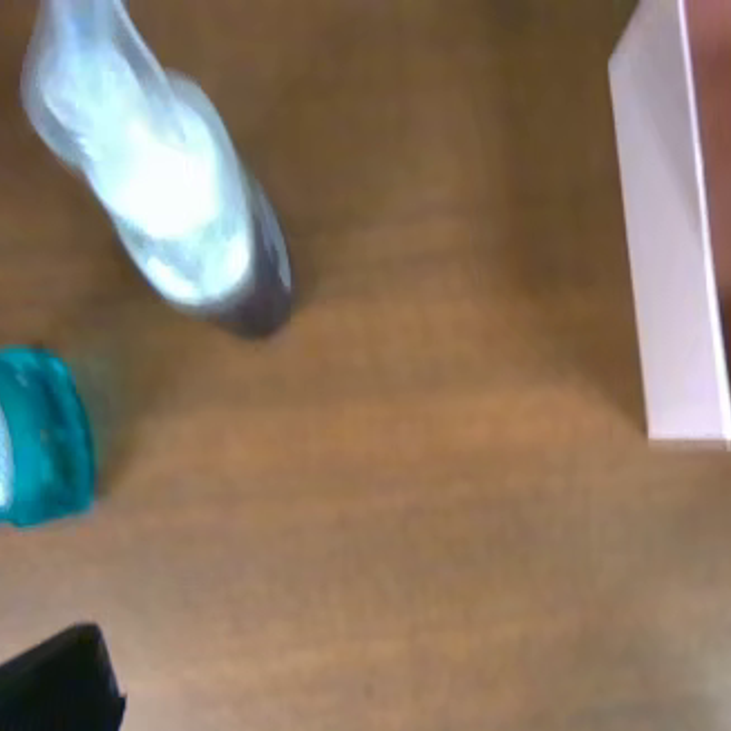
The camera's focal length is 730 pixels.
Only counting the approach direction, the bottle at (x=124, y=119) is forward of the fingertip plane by twelve centimetres.
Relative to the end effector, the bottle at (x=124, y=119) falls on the left.
